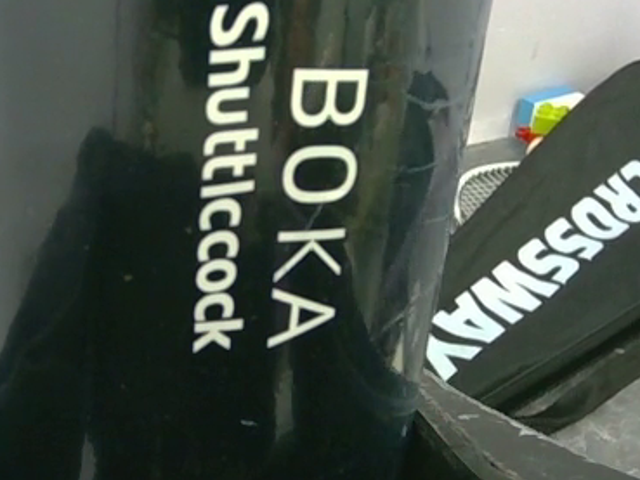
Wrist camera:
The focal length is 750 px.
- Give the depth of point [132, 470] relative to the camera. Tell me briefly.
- Estimated at 3.1 inches.
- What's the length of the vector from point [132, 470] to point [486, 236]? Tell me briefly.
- I get 23.2 inches.
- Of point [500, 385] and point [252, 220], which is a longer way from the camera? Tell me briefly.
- Point [500, 385].
